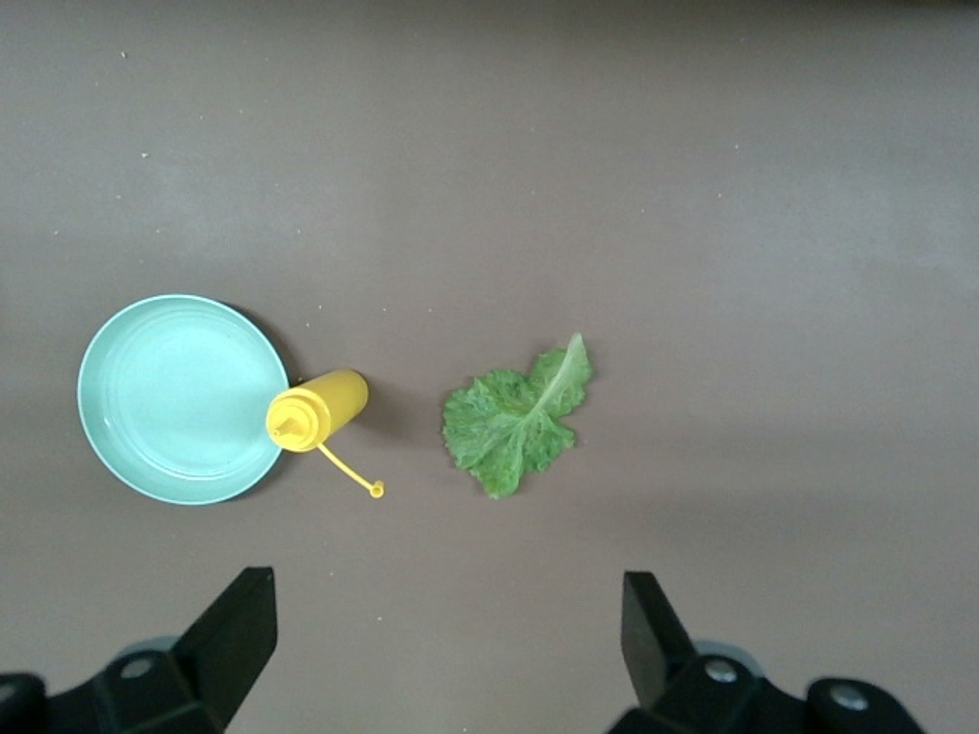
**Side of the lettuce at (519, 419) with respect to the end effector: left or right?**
From what I can see, right.

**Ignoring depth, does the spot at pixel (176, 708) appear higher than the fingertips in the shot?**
No.

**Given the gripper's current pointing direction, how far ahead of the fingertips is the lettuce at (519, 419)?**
About 38.7 cm, forward only.

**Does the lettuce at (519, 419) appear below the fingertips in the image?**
No.

